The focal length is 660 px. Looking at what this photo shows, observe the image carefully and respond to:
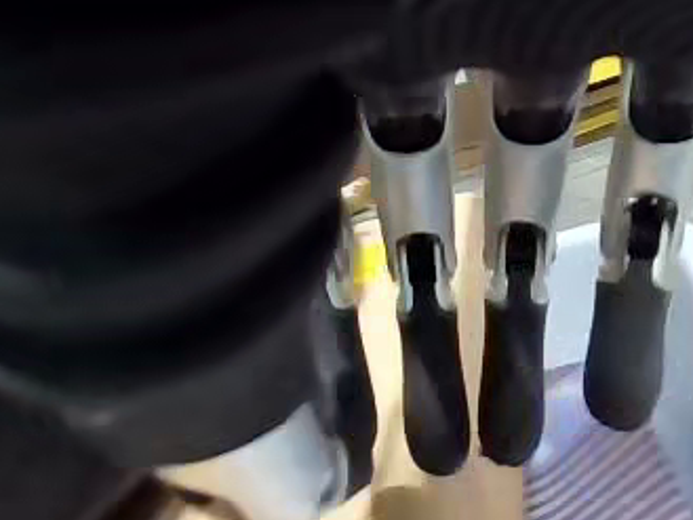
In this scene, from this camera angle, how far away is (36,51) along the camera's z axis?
6.2cm

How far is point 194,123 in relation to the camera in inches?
2.71

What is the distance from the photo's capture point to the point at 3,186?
6.9 cm

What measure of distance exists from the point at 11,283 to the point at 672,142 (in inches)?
3.94

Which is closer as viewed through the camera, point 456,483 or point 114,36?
point 114,36

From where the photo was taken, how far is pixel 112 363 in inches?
3.23

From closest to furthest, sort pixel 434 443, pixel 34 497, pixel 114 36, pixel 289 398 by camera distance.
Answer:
pixel 114 36 < pixel 289 398 < pixel 434 443 < pixel 34 497

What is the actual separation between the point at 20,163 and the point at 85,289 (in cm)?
1.5

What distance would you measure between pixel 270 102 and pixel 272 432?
0.166ft

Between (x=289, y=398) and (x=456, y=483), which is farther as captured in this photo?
(x=456, y=483)

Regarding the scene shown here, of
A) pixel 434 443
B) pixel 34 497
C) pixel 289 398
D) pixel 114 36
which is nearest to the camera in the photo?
pixel 114 36

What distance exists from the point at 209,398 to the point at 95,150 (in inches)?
1.34

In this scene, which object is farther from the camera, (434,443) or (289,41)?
(434,443)

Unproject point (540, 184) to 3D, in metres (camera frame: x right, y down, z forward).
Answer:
(0.038, -0.015, 0.128)

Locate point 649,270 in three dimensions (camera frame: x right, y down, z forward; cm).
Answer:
(6.1, 0.2, 12.8)

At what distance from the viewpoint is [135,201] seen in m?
0.07

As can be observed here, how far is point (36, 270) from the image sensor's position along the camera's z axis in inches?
2.95

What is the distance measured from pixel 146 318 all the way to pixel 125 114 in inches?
0.96

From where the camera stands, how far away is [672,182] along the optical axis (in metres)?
0.12

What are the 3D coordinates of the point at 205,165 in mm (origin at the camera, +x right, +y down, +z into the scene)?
(-14, -9, 73)

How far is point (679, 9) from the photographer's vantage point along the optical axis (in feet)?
0.26

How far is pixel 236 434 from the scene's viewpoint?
0.312 feet

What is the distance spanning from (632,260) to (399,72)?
0.07 metres
